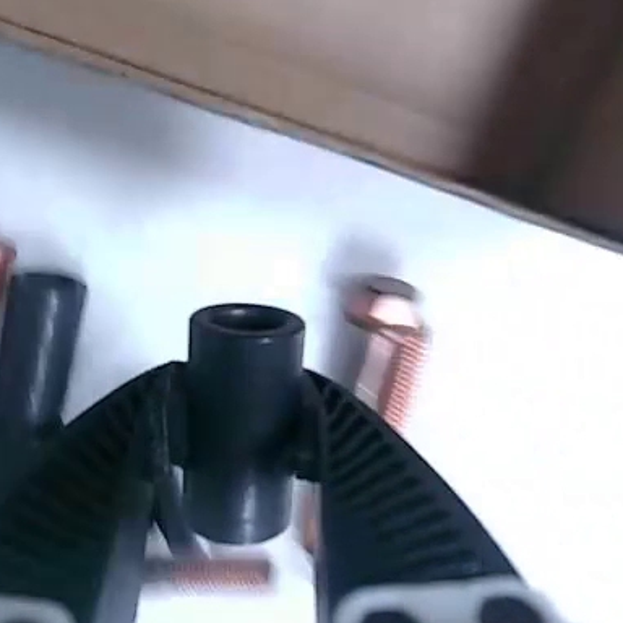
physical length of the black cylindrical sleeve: 4.3 centimeters
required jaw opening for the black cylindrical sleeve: 1.9 centimeters
